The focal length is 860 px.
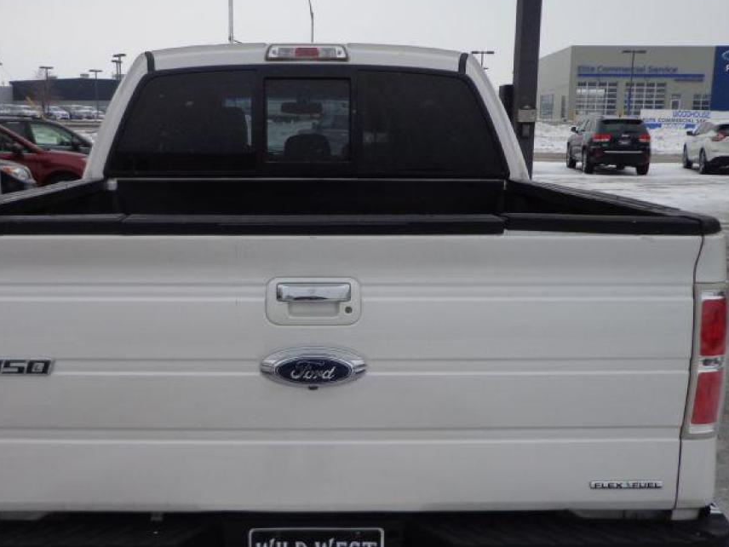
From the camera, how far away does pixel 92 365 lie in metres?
2.05

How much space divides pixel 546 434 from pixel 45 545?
129 cm

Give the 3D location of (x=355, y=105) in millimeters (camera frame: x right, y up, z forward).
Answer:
(-45, 775, 4012)

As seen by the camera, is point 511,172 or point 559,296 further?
point 511,172

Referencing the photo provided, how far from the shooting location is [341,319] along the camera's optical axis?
2.07 m

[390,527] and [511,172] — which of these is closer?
[390,527]

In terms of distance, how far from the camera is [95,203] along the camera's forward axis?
3.68 meters

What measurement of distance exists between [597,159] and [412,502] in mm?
26817

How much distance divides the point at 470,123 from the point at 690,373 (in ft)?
6.93

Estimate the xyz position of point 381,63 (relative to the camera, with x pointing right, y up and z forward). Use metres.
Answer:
(0.07, 0.97, 4.05)

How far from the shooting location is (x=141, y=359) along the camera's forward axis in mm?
2057

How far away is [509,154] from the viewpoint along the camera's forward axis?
3.97 meters

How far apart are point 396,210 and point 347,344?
1.96 m

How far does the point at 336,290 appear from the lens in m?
2.06

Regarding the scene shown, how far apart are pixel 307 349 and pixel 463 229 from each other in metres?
0.48

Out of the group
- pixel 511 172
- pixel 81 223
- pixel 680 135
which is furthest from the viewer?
pixel 680 135

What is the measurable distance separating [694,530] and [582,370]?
0.55m

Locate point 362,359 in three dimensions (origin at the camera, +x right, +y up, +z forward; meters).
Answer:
(-0.01, -0.21, 2.09)

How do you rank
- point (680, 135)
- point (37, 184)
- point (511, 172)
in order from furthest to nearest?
1. point (680, 135)
2. point (37, 184)
3. point (511, 172)

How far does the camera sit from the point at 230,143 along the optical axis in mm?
3991

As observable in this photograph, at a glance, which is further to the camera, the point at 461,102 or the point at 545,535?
the point at 461,102

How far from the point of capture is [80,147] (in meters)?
18.6

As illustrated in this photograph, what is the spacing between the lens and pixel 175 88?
3.97 metres
